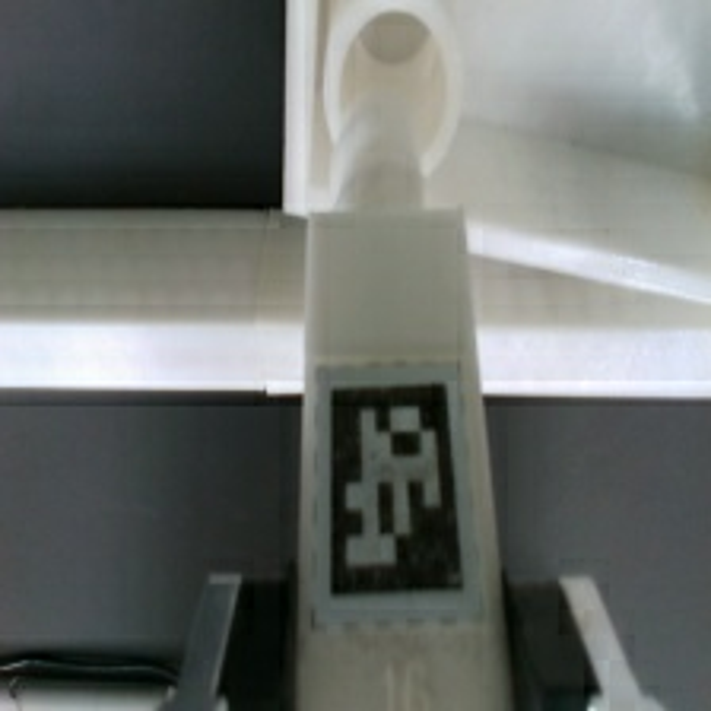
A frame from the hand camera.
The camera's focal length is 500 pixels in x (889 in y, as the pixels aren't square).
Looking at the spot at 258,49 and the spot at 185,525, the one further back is the spot at 185,525.
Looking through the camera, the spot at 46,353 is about 166 millimetres away.
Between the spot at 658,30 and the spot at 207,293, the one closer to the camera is the spot at 658,30.
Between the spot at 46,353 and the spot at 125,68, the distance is 60 millimetres.
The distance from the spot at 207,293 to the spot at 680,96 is 148 millimetres.
